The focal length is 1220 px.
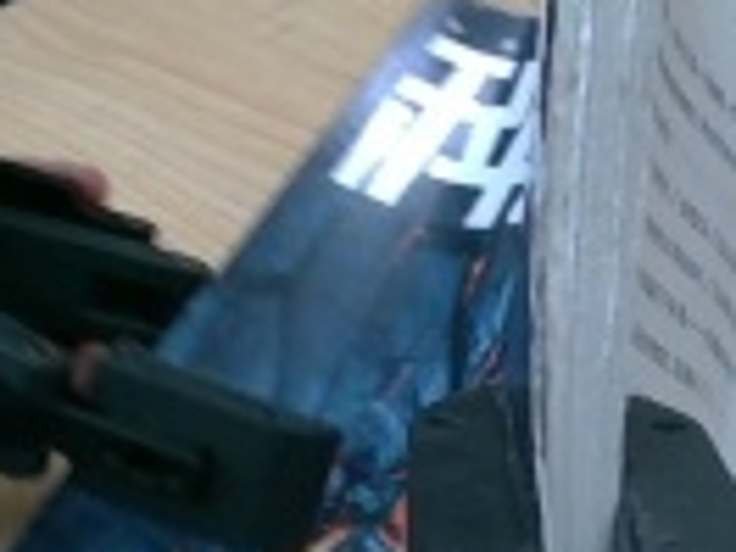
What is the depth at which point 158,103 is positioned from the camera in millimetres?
457

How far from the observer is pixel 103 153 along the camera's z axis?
0.438m

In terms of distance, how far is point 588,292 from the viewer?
0.284ft

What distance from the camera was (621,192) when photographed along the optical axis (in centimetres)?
8.8

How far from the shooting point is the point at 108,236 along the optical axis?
0.256 meters

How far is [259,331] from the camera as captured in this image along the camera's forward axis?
234 mm

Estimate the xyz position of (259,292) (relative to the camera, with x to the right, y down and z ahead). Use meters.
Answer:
(-0.021, 0.004, 0.240)

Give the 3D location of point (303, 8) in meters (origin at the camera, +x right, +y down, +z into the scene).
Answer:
(-0.024, -0.103, 0.489)

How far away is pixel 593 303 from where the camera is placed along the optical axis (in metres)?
0.087

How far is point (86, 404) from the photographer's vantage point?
0.622 ft

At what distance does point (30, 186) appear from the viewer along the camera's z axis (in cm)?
25.7
